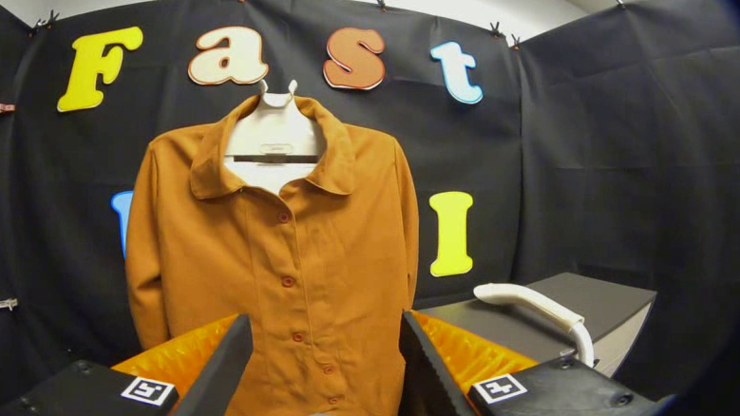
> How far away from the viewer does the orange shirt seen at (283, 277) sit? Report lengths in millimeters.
Close to 388 millimeters.
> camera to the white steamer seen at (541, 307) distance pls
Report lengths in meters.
0.468 meters from the camera.
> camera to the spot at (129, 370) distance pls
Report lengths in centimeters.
The depth is 6.8 centimeters.
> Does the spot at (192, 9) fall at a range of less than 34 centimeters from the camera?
No.
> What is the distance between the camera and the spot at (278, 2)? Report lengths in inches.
Roughly 30.2 inches from the viewpoint.
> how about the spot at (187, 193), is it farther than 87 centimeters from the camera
No.
